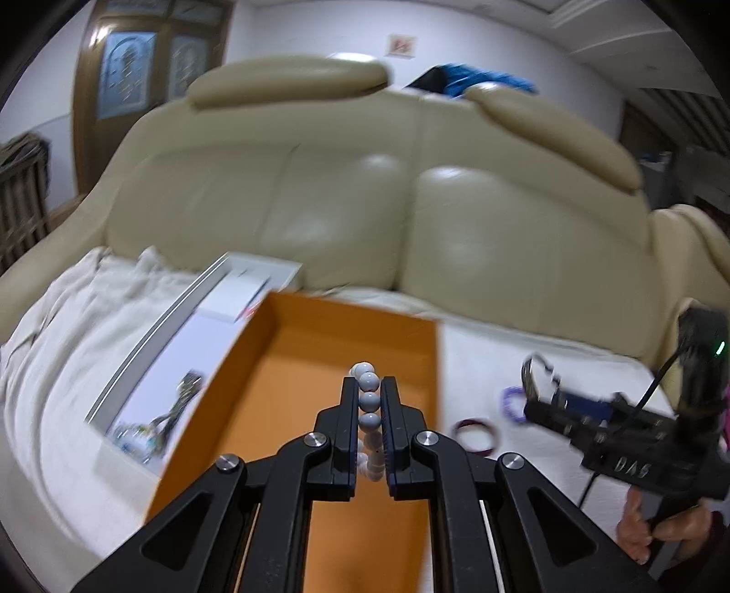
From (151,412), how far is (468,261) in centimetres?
48.5

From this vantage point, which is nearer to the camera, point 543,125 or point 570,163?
point 543,125

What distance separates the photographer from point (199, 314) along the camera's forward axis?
13.93 inches

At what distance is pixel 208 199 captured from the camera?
434mm

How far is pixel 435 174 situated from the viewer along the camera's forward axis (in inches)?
17.95

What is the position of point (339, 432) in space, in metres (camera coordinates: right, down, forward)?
(-0.008, 0.038, 0.083)

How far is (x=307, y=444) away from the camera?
0.074 meters

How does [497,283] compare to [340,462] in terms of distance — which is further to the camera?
[497,283]

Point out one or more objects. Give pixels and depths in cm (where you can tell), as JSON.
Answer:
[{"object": "open orange box", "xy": [283, 388], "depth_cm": 28.7}, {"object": "white tray", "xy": [183, 347], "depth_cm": 30.6}, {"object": "white bead bracelet", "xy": [368, 402]}, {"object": "maroon ring", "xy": [475, 436]}]

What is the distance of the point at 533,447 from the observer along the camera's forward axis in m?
0.252

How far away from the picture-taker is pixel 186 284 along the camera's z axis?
410mm

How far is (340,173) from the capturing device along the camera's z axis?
1.478 feet

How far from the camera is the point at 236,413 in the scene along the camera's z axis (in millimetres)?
256

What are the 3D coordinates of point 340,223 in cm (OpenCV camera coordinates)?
(-3.9, -14.5, 43.6)

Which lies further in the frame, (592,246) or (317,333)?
(592,246)

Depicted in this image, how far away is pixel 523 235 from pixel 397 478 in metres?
0.453

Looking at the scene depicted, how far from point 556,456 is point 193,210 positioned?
2.249ft

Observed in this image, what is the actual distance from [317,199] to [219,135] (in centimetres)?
35.6
